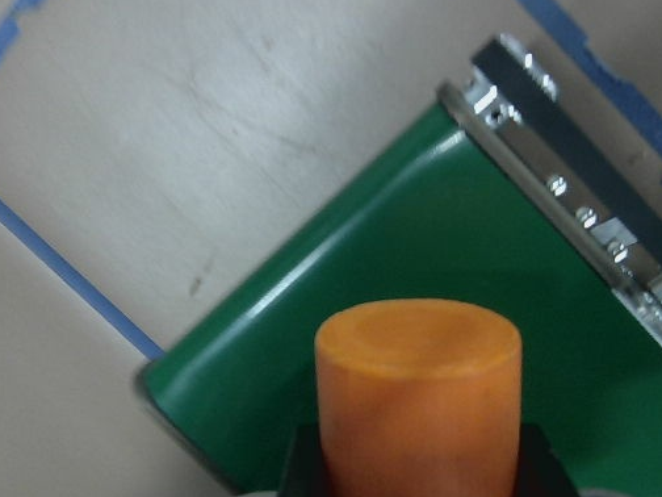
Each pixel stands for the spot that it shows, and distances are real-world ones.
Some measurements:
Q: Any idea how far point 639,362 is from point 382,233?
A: 0.085 m
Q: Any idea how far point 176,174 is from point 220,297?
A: 0.060 m
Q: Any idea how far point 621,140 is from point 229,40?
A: 0.159 m
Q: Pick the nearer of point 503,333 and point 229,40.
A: point 503,333
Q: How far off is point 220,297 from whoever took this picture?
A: 0.287 m
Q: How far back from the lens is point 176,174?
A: 0.272 m
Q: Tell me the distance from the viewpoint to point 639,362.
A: 0.176 m
